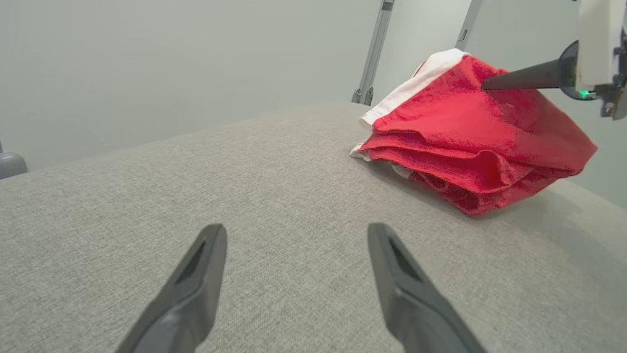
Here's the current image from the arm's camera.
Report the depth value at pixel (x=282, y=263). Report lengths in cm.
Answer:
Close to 20.4 centimetres.
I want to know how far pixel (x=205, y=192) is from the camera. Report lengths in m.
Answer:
The camera is 0.261 metres from pixel (x=205, y=192).
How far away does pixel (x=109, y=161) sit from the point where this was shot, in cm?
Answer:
Somewhere near 29.7 centimetres.
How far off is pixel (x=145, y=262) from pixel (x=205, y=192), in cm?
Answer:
Somewhere around 8.2 centimetres.
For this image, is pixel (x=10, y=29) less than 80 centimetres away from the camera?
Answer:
yes
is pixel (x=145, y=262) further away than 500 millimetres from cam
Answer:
no
